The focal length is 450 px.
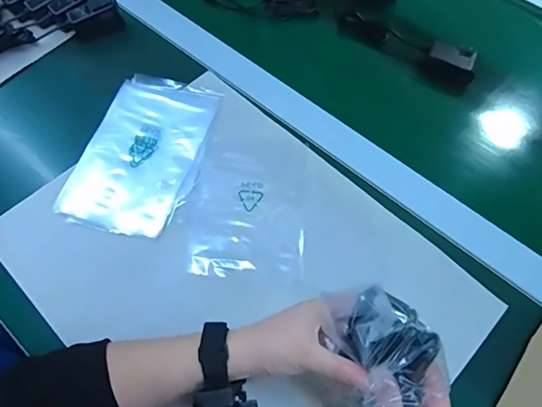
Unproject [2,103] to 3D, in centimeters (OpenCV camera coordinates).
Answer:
(-37.3, -13.9, 60.6)

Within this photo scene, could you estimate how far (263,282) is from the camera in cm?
48.9

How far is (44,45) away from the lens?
636 mm

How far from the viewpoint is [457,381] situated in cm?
44.4

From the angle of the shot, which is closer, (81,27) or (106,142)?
(106,142)

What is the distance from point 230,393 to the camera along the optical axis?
366mm

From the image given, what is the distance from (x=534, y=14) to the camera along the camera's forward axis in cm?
75.4

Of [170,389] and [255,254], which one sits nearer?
[170,389]

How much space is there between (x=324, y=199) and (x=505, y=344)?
0.791ft

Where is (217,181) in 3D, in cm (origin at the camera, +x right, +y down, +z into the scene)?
(-6.5, -2.7, 54.3)

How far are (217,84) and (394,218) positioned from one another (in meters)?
0.296

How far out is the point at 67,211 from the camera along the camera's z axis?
51.4 centimetres

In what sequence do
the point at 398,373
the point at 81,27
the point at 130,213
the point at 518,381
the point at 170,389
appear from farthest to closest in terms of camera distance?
the point at 81,27, the point at 130,213, the point at 518,381, the point at 170,389, the point at 398,373

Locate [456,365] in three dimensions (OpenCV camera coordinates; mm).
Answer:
(184, 161, 452)

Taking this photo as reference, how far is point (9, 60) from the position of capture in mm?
618

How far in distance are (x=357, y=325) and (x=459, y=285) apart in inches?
8.53

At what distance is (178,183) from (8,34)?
0.341 m

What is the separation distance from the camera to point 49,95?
634 millimetres

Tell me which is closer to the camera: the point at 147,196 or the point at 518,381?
the point at 518,381

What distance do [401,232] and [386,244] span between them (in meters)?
0.025

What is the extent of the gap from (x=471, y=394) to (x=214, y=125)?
1.373 feet

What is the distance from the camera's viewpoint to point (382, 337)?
0.331 m

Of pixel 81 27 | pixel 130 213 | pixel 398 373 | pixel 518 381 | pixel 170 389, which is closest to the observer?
pixel 398 373
